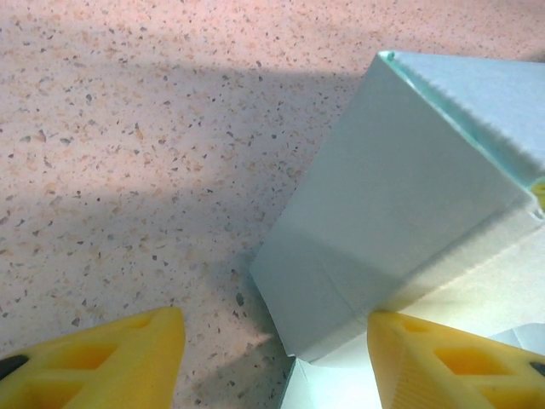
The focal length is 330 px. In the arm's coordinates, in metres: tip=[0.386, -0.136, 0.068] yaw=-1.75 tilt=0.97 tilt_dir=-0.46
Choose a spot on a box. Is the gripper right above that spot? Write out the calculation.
Box: pixel (384, 213)
Where the gripper would land: (228, 337)
Error right in the picture ≈ 0.014 m
Error up in the picture ≈ 0.023 m
Picture right, in the arm's axes = (cos(yaw), sin(yaw)) = (cos(-1.75), sin(-1.75)) = (-0.178, -0.984)
Picture up, in the arm's axes = (-sin(yaw), cos(yaw)) = (0.984, -0.178)
Move = error right × picture right + error up × picture up = 0.014 × (-0.178, -0.984) + 0.023 × (0.984, -0.178) = (0.020, -0.018) m
Target = tip + move = (0.386, -0.136) + (0.020, -0.018) = (0.406, -0.154) m
Distance to move = √(0.020² + (-0.018)²) = 0.027 m
Lined up (within 0.02 m)? 0.027 ≥ 0.02, so no
